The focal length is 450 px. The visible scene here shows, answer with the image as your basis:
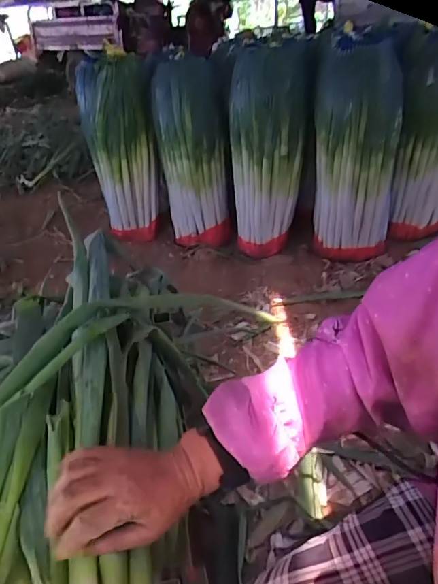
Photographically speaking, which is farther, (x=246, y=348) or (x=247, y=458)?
(x=246, y=348)

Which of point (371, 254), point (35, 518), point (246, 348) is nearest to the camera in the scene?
point (35, 518)

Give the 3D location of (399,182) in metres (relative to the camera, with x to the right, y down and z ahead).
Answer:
(0.637, -0.385, 1.578)

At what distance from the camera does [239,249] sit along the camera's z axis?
1723mm

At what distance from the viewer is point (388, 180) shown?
156.0cm

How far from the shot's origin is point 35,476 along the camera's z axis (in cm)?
44.2

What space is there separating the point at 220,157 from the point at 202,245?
0.357 m

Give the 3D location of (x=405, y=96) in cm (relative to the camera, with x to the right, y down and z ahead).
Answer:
(59.6, -62.7, 143.5)

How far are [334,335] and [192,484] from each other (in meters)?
0.189

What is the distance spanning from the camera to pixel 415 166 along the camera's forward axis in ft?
5.120

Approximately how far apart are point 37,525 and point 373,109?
144.9cm

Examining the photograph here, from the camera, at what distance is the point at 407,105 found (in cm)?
144.3

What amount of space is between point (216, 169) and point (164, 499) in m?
1.555

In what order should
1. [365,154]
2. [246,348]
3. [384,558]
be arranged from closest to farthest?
[384,558] → [246,348] → [365,154]

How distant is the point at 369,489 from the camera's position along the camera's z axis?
2.930ft

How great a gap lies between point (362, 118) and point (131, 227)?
109.2 centimetres

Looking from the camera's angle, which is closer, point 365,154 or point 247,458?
point 247,458

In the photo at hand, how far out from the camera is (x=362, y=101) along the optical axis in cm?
140.3

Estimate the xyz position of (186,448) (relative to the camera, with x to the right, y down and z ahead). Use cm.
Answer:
(-3.2, 15.1, 43.2)

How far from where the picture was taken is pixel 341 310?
4.768 feet

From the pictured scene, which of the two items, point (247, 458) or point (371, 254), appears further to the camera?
point (371, 254)

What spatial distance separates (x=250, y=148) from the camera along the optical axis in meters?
1.617

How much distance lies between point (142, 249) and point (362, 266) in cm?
85.8
